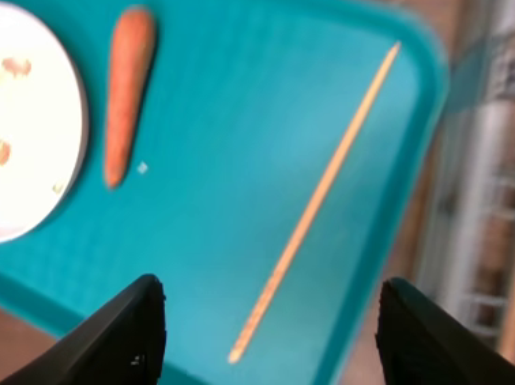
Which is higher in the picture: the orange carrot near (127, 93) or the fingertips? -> the orange carrot near (127, 93)
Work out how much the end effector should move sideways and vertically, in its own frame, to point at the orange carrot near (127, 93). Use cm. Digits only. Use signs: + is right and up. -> [-10.1, -2.8]
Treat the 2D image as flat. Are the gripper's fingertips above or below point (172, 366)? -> above
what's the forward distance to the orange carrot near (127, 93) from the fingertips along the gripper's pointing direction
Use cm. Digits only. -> 22.2
